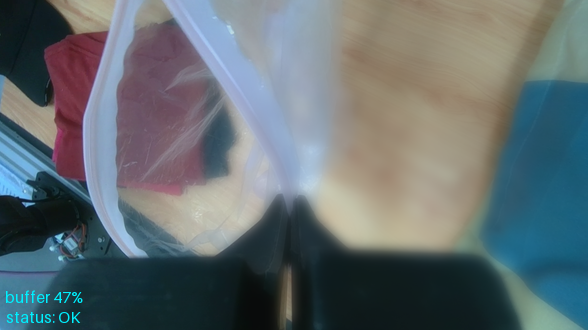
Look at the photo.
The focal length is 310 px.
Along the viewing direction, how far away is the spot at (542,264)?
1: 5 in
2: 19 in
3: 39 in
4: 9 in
4

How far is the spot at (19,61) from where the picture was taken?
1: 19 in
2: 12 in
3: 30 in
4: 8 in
1

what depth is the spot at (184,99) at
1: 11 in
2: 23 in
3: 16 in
3

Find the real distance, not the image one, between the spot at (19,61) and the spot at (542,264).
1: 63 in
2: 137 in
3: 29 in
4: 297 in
3

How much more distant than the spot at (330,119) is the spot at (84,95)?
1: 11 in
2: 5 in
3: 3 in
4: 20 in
3

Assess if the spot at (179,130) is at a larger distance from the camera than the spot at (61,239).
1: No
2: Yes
1

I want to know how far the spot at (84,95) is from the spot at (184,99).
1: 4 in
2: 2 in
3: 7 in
3

